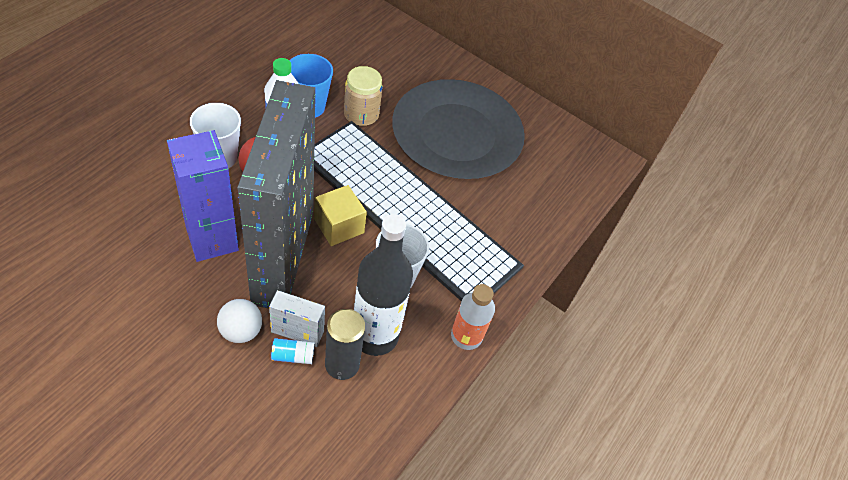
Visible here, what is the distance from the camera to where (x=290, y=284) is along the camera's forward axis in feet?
3.888

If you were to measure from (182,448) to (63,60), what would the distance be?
821 millimetres

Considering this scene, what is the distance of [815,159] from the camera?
98.14 inches

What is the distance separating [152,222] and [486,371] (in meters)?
0.954

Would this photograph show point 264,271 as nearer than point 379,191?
Yes

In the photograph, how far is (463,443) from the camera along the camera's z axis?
177.7cm

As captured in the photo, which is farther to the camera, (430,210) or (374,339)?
(430,210)

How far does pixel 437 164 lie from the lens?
139.4 centimetres

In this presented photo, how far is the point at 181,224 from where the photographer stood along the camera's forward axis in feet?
4.134

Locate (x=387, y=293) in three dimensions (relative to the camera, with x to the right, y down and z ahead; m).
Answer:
(-0.050, 0.073, 1.017)

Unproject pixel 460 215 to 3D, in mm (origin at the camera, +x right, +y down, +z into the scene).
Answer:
(65, -44, 1332)

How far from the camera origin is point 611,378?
192.7 centimetres

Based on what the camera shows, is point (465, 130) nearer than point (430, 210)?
No

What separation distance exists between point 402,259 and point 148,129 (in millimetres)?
638

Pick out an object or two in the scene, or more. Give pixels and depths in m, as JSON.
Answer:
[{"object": "cube", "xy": [339, 215], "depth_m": 1.235}]

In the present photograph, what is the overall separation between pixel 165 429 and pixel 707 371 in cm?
144.3

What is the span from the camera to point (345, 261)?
1262mm

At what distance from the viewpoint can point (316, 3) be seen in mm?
1626
